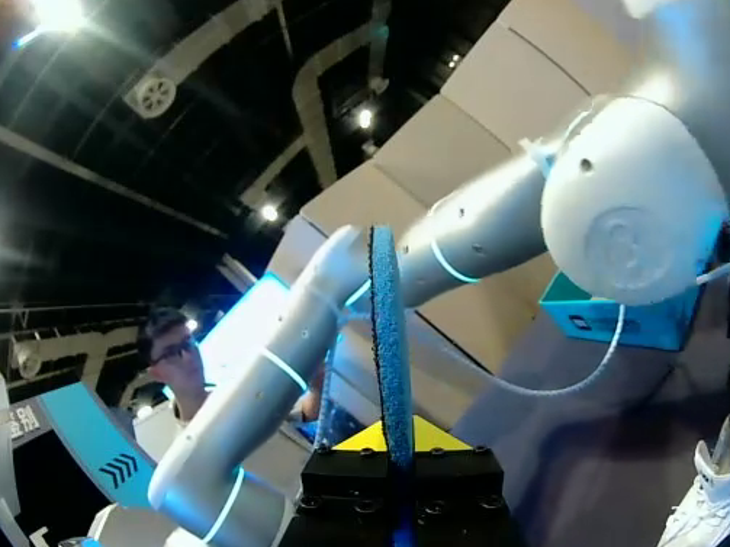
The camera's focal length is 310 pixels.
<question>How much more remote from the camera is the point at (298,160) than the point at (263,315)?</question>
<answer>Roughly 12.5 feet</answer>
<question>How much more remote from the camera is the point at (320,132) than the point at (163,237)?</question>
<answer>Roughly 2.8 feet</answer>
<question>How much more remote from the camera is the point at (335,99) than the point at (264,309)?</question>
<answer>Roughly 9.7 feet</answer>
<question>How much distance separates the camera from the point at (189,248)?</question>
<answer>Roughly 16.5 feet</answer>
